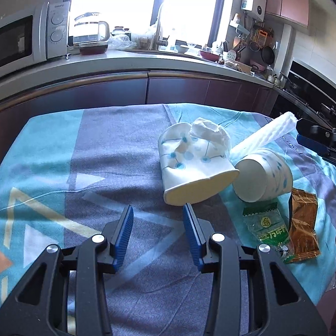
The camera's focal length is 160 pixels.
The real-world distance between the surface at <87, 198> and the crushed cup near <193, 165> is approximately 4.3 in.
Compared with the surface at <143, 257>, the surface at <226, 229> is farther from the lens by 1.3 in.
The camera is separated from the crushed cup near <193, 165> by 6.0 in.
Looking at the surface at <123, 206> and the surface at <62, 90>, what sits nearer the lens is the surface at <123, 206>.
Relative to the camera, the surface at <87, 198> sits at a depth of 5.6 in.
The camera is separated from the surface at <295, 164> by 10.9 in.
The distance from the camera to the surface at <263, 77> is 51.8 in.
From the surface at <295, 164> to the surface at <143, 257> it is 14.1 in.
